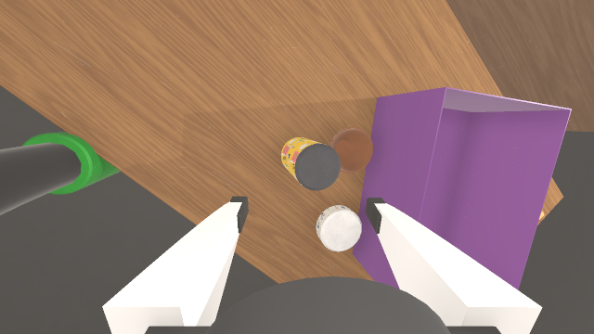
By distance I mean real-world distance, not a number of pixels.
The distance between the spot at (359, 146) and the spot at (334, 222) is 15 cm.
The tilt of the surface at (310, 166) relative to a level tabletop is 0°.
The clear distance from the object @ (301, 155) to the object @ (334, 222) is 9 cm.
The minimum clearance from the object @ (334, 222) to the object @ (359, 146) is 7 cm.
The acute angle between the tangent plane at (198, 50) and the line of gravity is 90°.
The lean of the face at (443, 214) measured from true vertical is 90°.
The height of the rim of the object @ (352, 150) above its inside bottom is 4 cm.
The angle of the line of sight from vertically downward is 17°.
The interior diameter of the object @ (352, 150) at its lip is 8 cm.
